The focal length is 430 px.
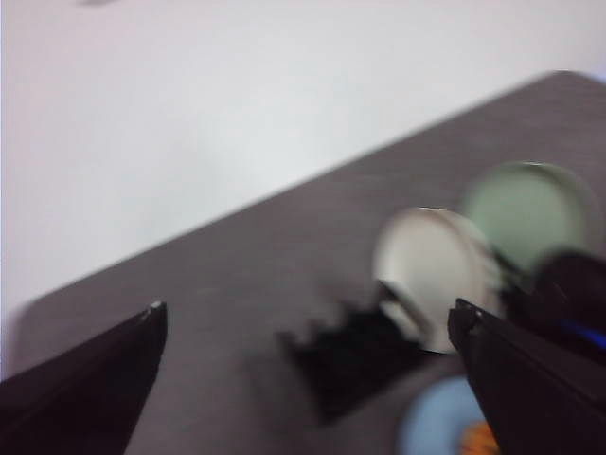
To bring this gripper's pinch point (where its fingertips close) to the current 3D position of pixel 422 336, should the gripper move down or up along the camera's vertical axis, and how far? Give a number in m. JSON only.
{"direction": "down", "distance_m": 0.125}

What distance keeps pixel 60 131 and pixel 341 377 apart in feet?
2.57

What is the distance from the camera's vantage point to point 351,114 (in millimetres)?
960

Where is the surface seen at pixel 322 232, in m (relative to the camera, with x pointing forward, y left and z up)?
(0.849, -0.024, -0.009)

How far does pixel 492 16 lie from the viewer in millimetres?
967

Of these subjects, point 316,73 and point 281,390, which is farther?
point 316,73

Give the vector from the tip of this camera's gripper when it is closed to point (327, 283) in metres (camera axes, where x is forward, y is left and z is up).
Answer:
(0.622, -0.030, -0.071)

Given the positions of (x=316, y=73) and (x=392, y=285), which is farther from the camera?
(x=316, y=73)

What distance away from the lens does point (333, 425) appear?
57.6 centimetres

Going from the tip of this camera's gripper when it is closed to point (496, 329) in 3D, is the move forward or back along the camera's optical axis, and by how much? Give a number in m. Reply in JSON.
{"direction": "back", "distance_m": 0.035}

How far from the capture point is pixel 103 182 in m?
0.81

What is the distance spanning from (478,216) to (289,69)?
0.45 meters

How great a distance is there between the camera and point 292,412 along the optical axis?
60.1 centimetres

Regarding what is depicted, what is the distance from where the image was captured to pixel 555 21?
1.04 metres

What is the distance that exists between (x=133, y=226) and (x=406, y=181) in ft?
1.88

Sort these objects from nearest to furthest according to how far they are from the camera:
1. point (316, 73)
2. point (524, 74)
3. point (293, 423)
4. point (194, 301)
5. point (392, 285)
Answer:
point (293, 423), point (392, 285), point (194, 301), point (316, 73), point (524, 74)

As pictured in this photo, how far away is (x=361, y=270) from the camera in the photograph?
0.76 metres

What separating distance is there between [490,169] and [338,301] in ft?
1.42

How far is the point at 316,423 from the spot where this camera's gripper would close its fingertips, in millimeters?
509

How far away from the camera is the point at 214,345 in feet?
2.31

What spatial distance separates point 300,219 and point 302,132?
19.5cm

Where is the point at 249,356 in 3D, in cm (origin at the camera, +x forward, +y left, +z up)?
(9.4, 1.3, -2.8)

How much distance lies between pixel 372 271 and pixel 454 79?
0.56m

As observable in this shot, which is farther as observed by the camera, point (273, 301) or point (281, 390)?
point (273, 301)

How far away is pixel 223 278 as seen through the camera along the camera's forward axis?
81.1 centimetres

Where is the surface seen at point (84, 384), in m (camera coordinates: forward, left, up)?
(0.078, 0.040, -0.028)

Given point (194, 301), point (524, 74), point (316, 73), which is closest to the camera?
point (194, 301)
